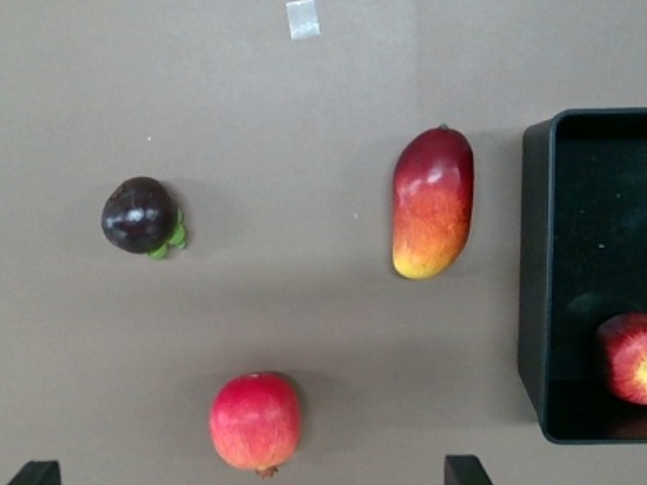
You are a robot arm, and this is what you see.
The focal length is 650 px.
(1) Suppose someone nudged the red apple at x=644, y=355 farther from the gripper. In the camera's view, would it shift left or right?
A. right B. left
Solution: A
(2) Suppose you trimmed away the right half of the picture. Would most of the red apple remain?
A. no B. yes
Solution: A
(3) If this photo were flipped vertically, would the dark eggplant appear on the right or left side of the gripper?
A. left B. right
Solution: A
